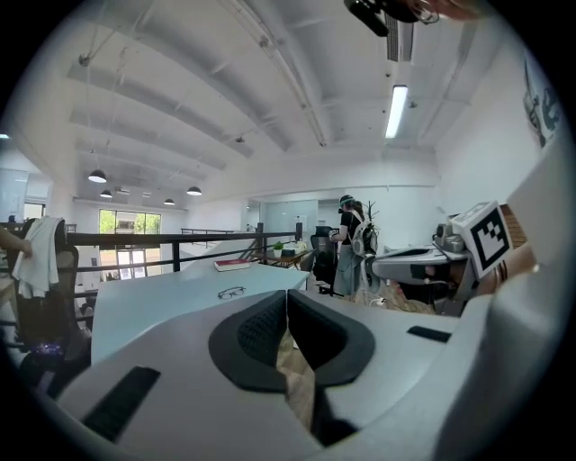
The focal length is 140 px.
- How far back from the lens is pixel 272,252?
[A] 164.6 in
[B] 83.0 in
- [B] 83.0 in
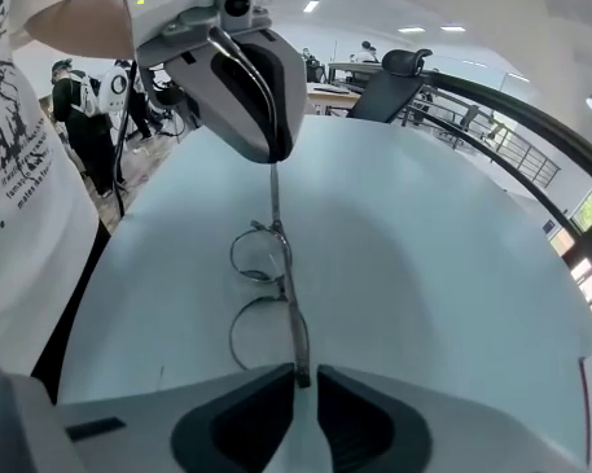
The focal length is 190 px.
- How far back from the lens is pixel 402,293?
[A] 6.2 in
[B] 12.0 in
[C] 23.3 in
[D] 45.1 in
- [A] 6.2 in
